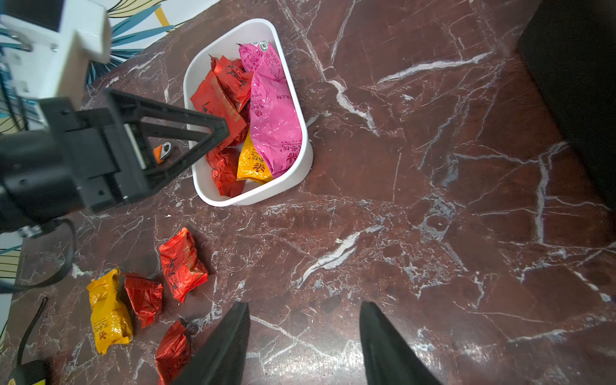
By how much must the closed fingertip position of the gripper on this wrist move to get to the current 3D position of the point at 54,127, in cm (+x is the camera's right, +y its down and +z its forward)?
(-14.0, -8.3, 2.6)

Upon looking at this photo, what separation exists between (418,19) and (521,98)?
16.1 cm

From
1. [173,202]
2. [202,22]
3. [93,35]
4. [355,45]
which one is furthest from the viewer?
[202,22]

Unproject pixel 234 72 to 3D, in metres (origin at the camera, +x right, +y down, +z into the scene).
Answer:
(-0.096, -0.155, 0.306)

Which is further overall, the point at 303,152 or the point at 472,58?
the point at 472,58

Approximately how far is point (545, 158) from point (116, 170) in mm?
375

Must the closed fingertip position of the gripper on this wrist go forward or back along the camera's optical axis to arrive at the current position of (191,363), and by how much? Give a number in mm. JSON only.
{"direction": "back", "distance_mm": 33}

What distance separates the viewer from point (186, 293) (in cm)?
30.8

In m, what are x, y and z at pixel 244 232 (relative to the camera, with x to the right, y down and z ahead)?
(-0.087, 0.058, 0.322)

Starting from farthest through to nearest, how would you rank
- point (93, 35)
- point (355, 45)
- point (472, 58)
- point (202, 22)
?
point (202, 22)
point (355, 45)
point (472, 58)
point (93, 35)

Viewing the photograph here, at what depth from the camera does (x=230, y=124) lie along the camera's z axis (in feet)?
0.973

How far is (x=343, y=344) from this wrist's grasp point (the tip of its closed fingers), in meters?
0.195

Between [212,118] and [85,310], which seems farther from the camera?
[85,310]

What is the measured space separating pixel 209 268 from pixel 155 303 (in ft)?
0.329

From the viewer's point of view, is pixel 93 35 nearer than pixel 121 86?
Yes

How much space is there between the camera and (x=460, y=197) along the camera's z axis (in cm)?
23.8

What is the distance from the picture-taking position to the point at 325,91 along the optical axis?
12.79 inches

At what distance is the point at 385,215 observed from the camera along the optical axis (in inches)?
10.25

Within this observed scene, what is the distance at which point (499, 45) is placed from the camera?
258mm

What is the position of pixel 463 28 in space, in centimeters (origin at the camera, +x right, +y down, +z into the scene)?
(20.6, -19.2, 27.6)

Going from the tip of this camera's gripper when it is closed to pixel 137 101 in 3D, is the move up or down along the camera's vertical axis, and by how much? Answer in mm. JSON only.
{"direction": "up", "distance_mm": 106}

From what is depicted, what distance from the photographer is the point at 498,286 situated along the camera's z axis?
0.695 feet

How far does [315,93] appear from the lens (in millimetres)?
331

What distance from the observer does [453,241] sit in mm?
232

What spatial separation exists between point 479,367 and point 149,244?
0.476 m

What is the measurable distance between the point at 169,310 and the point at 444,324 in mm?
375

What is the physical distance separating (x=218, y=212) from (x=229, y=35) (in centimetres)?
25.4
